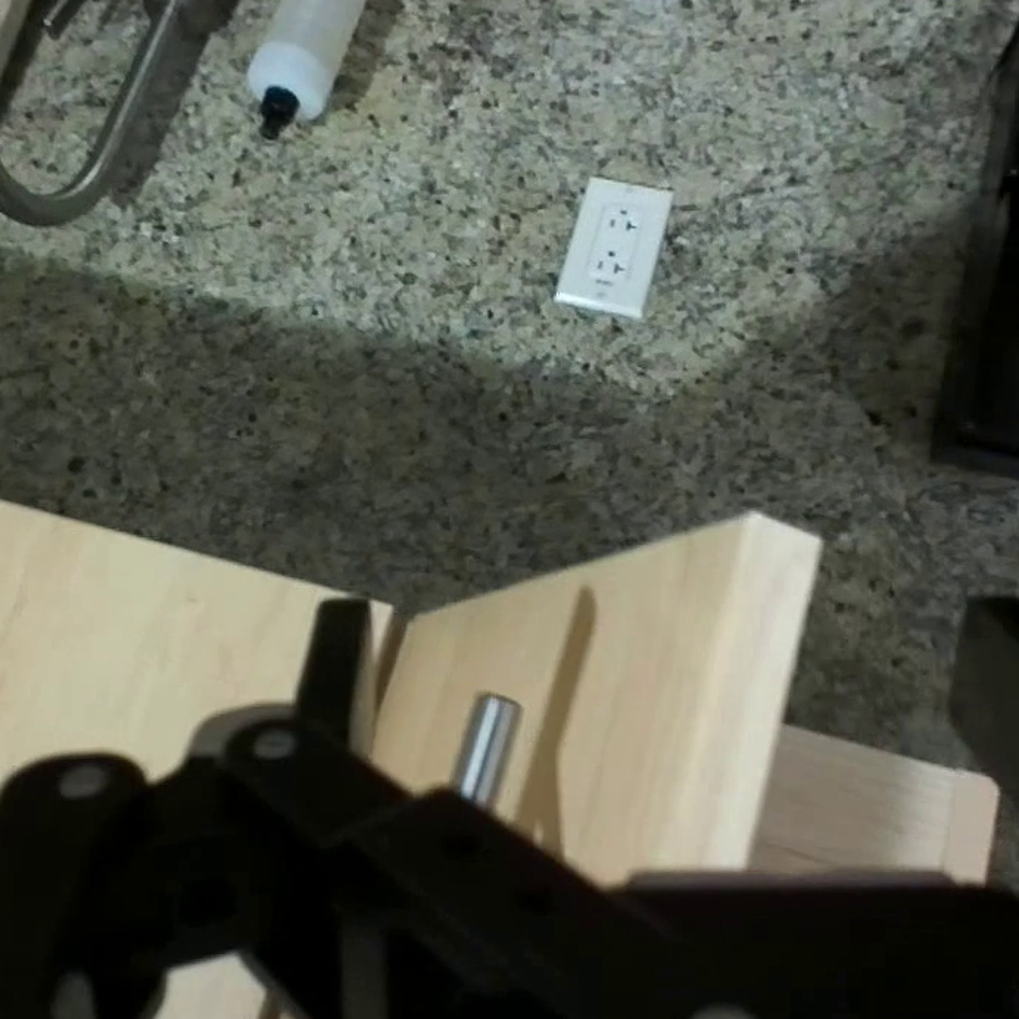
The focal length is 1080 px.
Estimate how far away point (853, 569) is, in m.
0.75
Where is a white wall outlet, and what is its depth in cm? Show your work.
Pixel: (608, 270)
Opposite edges: (573, 236), (656, 258)
Size in the image = sqrt((656 - 573)**2 + (258 - 236)**2) = 86 px
Actual size ~ 6.6 cm
Distance = focal length * actual size / size in the image = 1080 * 6.6 / 86 = 82.9 cm
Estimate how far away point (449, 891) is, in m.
0.09
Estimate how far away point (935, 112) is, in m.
0.84
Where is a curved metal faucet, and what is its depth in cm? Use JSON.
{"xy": [39, 208], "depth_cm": 77.0}
